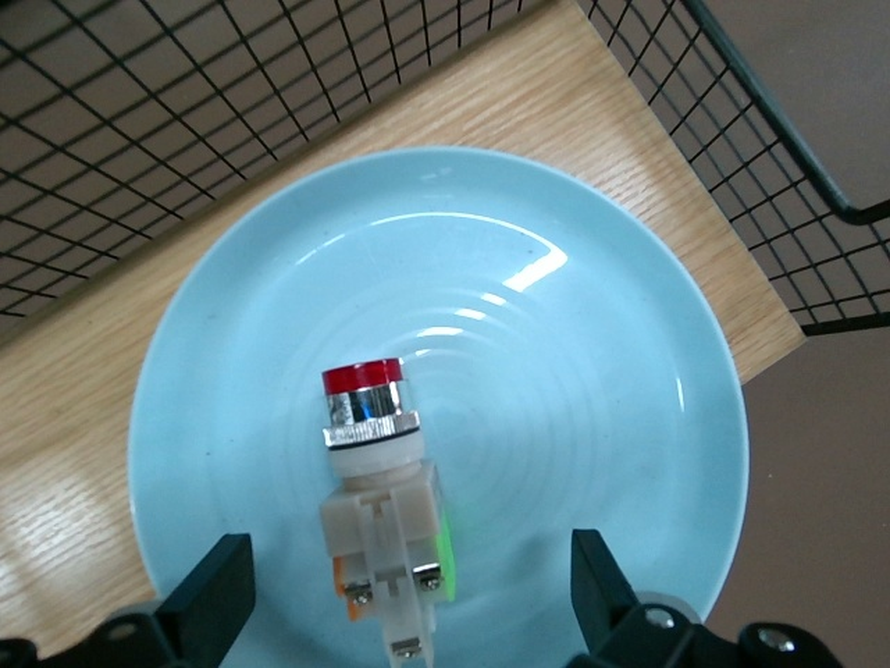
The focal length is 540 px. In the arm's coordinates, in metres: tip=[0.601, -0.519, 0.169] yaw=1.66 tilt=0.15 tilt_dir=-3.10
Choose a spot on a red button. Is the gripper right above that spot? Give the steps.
Red button: pixel (365, 400)
Spot straight below the gripper: (415, 543)
Offset right in the picture ≈ -0.013 m
Offset up in the picture ≈ 0.044 m
Picture right, in the arm's axes = (cos(yaw), sin(yaw)) = (cos(1.66), sin(1.66)) = (-0.089, 0.996)
Picture up, in the arm's axes = (-sin(yaw), cos(yaw)) = (-0.996, -0.089)
Move = offset right × picture right + offset up × picture up = -0.013 × (-0.089, 0.996) + 0.044 × (-0.996, -0.089) = (-0.043, -0.017) m
Target = tip + move = (0.601, -0.519) + (-0.043, -0.017) = (0.558, -0.536) m
Distance to move = √((-0.043)² + (-0.017)²) = 0.046 m
Lined up (within 0.02 m)? 0.046 ≥ 0.02, so no
